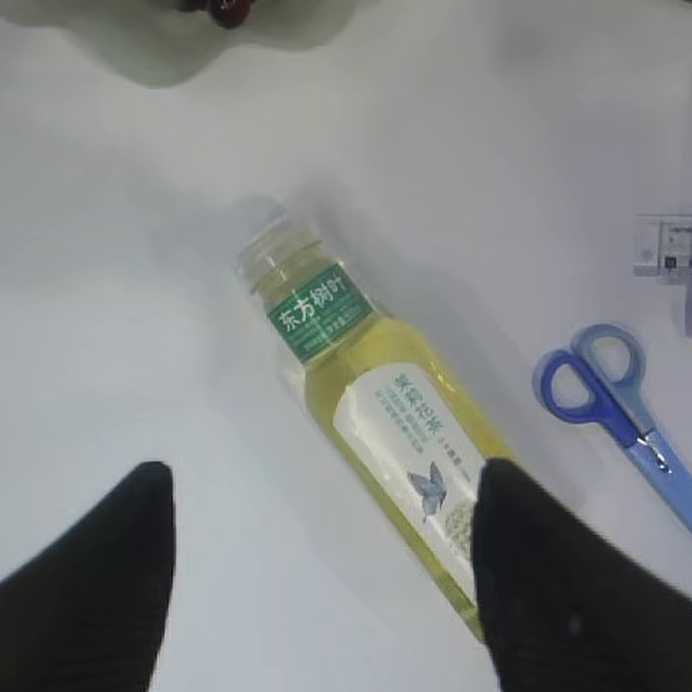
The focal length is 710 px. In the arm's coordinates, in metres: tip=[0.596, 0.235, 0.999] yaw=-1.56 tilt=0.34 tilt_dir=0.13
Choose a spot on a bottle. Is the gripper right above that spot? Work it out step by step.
Bottle: at (375, 410)
Spot straight below the gripper: (336, 388)
Error right in the image ~ 0.017 m
Error up in the image ~ -0.008 m
Image right, in the arm's axes = (cos(yaw), sin(yaw)) = (cos(-1.56), sin(-1.56)) = (0.011, -1.000)
Image up, in the arm's axes = (-sin(yaw), cos(yaw)) = (1.000, 0.011)
Move = error right * image right + error up * image up = 0.017 * (0.011, -1.000) + (-0.008) * (1.000, 0.011) = (-0.008, -0.017) m
New position = tip + move = (0.596, 0.235) + (-0.008, -0.017) = (0.588, 0.218) m
Length of the move = sqrt((-0.008)**2 + (-0.017)**2) = 0.019 m
Lined up (within 0.02 m)? 0.019 < 0.02, so yes
